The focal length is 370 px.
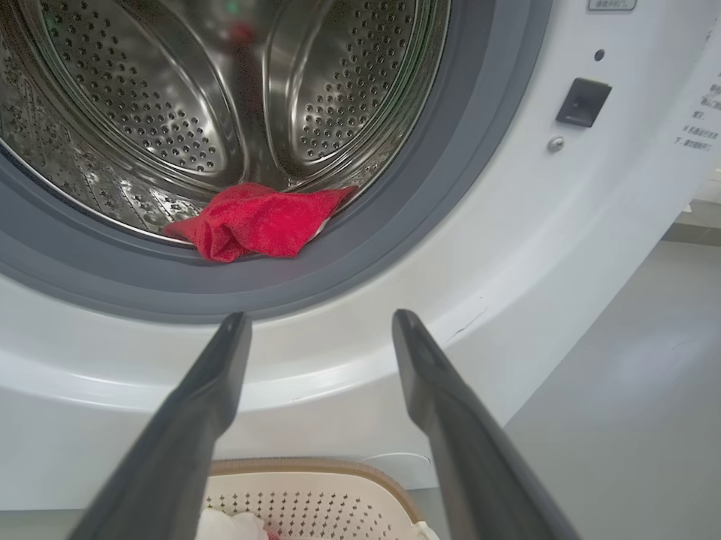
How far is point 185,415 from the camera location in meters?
0.068

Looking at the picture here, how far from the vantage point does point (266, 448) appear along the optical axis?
320mm

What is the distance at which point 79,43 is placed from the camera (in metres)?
0.414

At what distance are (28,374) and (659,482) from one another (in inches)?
32.42

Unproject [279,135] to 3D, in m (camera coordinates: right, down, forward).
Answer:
(-0.114, -0.191, 0.516)

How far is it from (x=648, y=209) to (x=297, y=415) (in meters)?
0.280

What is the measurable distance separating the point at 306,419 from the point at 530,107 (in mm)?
270

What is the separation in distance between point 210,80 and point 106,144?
17.4 cm

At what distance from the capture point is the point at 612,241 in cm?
24.2

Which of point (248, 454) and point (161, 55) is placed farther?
point (161, 55)

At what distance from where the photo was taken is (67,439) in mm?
258

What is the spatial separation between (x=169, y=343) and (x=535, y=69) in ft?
0.894

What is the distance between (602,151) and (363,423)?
26.4cm

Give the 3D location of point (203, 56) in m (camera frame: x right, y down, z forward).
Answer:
(-0.195, -0.267, 0.443)

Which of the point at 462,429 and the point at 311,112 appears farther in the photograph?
the point at 311,112

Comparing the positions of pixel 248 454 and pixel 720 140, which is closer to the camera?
pixel 720 140

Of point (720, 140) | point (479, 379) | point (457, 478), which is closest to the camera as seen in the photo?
point (457, 478)

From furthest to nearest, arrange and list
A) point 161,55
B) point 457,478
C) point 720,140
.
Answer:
point 161,55, point 720,140, point 457,478

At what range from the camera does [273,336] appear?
0.853 feet

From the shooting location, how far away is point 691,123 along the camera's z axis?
0.201 meters

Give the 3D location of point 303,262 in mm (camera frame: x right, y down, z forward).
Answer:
(-38, -4, 245)

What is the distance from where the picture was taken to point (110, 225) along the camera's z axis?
0.264m

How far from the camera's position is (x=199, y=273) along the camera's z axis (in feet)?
0.799
